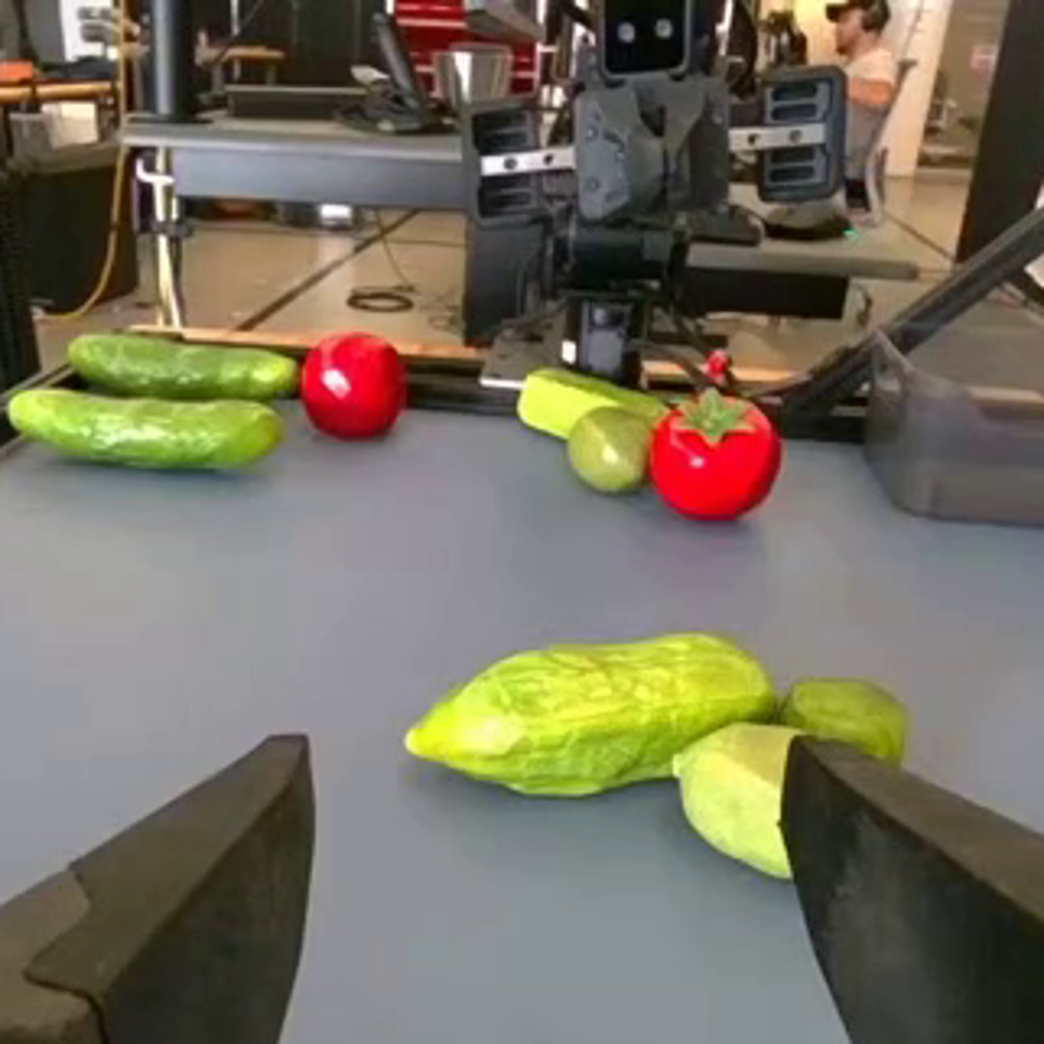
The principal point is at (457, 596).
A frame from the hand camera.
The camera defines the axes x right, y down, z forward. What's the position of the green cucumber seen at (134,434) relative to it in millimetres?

(-183, -93, 597)

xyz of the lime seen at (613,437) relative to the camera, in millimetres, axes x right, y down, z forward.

(88, -91, 596)

